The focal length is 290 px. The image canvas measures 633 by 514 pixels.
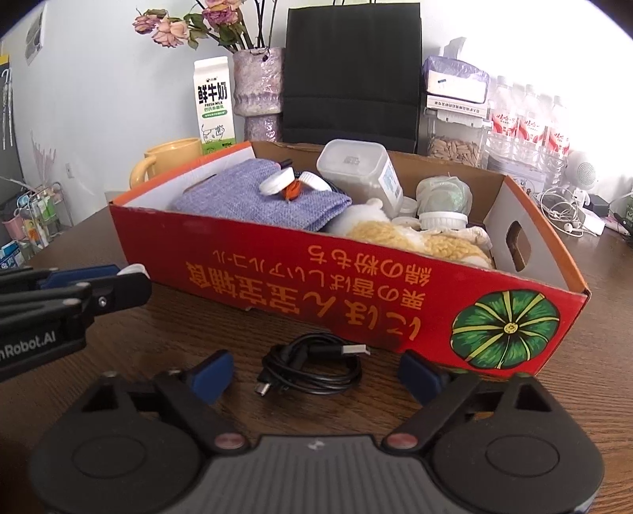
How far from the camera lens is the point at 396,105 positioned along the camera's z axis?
0.420 m

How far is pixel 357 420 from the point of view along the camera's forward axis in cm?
13.4

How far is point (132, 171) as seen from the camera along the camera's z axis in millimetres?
331

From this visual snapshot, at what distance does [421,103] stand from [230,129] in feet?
1.222

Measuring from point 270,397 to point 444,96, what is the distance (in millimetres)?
477

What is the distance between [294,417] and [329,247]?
8.5 cm

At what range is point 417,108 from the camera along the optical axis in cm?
40.7

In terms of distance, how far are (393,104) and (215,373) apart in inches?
19.45

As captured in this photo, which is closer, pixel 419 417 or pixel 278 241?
pixel 419 417

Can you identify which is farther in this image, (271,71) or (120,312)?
(271,71)

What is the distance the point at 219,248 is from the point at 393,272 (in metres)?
0.099

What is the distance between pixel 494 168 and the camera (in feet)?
1.337

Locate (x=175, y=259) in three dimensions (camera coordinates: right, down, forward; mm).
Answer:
(-99, -18, 190)

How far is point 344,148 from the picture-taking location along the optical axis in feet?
0.819

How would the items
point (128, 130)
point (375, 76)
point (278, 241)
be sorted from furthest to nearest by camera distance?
point (128, 130) > point (375, 76) > point (278, 241)

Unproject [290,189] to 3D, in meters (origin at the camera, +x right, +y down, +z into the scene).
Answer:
(-0.020, -0.072, 0.212)

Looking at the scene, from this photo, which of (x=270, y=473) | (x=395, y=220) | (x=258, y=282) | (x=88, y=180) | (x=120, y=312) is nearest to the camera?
(x=270, y=473)

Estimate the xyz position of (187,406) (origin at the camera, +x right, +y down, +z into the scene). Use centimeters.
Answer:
(-3.4, 3.2, 6.7)

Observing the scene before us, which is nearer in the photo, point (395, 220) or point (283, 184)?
point (283, 184)

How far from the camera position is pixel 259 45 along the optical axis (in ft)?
1.385

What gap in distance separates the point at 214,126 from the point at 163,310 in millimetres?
469

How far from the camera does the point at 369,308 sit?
153mm

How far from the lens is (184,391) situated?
74 mm
